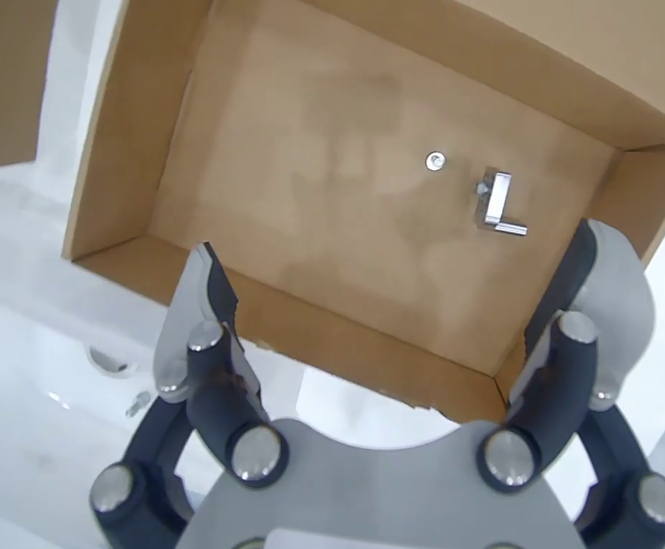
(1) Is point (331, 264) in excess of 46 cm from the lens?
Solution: No
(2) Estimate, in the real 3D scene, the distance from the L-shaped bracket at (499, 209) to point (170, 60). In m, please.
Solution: 0.232 m
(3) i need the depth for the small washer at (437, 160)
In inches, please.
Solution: 8.9 in
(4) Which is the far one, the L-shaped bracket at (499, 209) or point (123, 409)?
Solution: Point (123, 409)
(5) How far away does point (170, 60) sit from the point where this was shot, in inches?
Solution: 8.1 in
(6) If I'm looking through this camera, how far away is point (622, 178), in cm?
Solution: 20.0 cm
